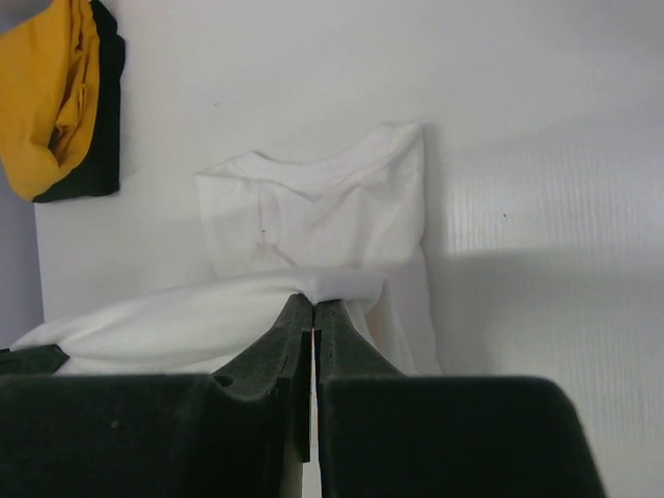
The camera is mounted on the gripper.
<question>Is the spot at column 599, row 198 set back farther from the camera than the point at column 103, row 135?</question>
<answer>No</answer>
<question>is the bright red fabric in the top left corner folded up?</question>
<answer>it's folded up, but it's yellow, not red</answer>
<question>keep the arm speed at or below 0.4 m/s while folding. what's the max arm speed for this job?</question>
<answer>the arm speed limit is 0.4 m/s.</answer>
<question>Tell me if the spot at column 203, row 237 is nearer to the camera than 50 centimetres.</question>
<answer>Yes</answer>
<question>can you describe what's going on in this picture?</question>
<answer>a black gripper is pinching a piece of white fabric that looks like a shirt, lying on a pale surface. a second dark tip at the left edge seems to be holding another part of it. there's also some bunched yellow and dark fabric in the top left corner.</answer>
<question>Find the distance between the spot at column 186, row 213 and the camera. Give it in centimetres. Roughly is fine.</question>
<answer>Approx. 42 centimetres</answer>
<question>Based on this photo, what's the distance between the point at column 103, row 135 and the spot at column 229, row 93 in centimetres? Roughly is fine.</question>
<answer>Approx. 19 centimetres</answer>
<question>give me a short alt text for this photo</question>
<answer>a black gripper holding white fabric over a pale tabletop.</answer>
